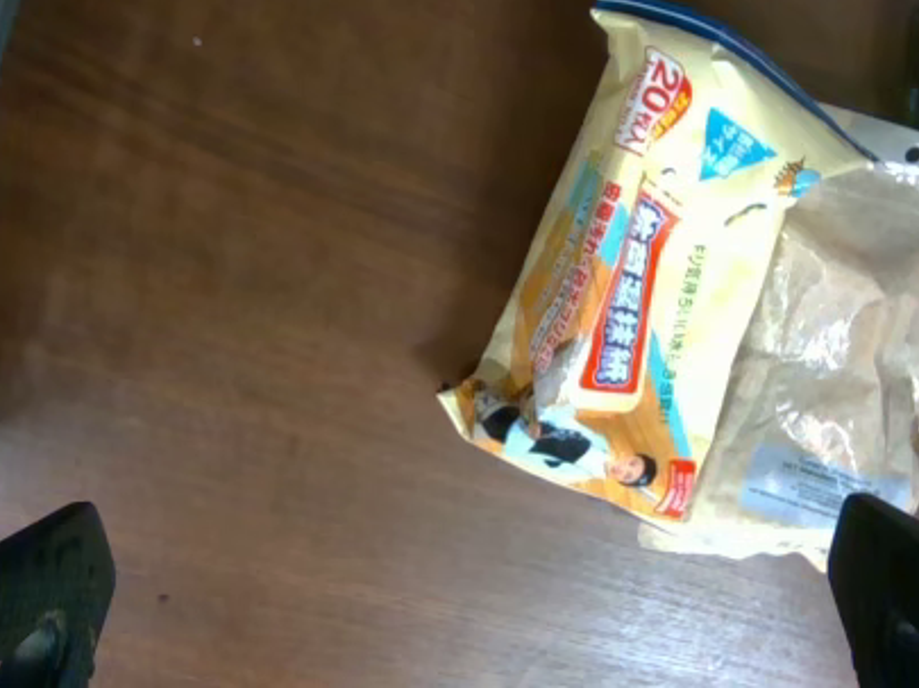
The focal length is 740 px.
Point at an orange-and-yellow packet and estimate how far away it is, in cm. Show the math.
Pixel: (588, 403)
Endpoints: (571, 486), (746, 45)
Apparent span = sqrt((746 - 571)^2 + (486 - 45)^2) = 474 px
Real span ≈ 19.2 cm
Distance from the camera = focal length * real span / apparent span = 740 * 19.2 / 474 = 30.0 cm
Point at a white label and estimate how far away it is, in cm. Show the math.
Pixel: (795, 487)
Endpoints: (816, 527), (833, 466)
Apparent span = sqrt((833 - 816)^2 + (527 - 466)^2) = 63 px
Real span ≈ 3.1 cm
Distance from the camera = focal length * real span / apparent span = 740 * 3.1 / 63 = 36.4 cm
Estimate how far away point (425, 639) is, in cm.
36.4
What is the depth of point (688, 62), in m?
0.284
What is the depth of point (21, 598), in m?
0.077
